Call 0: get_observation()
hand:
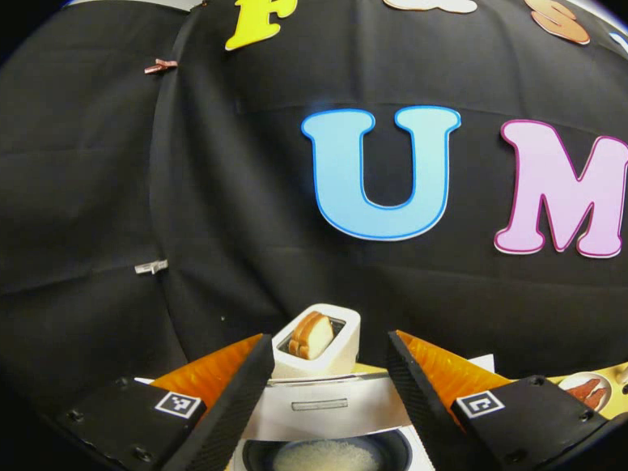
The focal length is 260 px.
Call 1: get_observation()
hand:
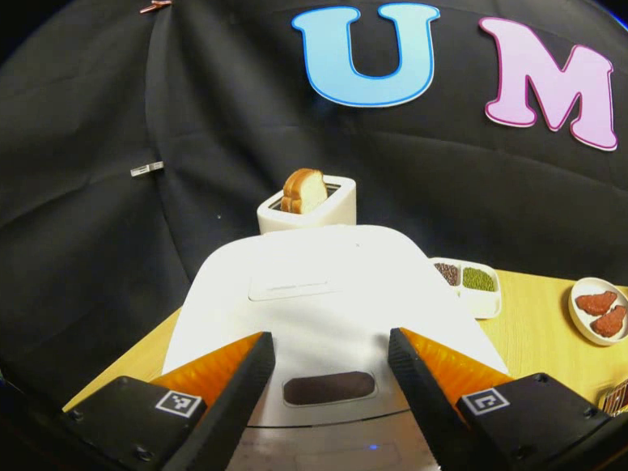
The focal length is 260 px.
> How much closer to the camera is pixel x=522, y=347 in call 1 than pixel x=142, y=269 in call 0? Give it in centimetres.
39.9 cm
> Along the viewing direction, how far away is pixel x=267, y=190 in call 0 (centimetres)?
57.9 cm
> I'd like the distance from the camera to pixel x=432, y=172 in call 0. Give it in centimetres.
42.8 cm
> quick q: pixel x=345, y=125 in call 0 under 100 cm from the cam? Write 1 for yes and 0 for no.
1
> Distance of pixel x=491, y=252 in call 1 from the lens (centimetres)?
49.9 cm
